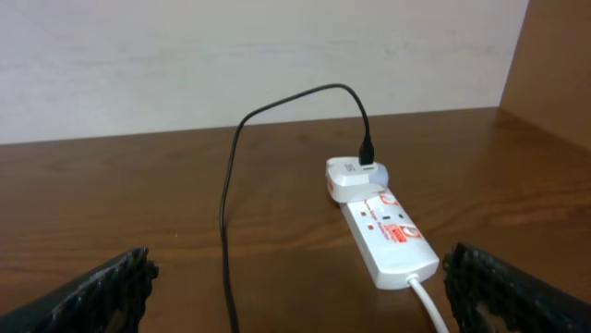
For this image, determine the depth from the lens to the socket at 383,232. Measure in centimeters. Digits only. 31
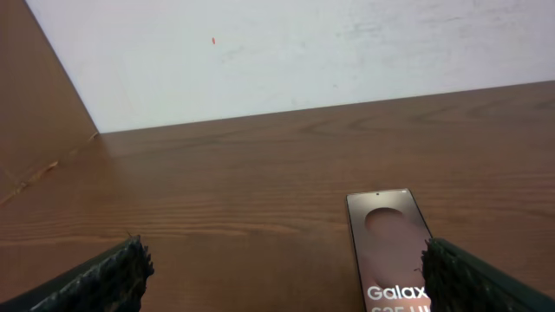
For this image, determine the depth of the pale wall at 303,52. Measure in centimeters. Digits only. 55
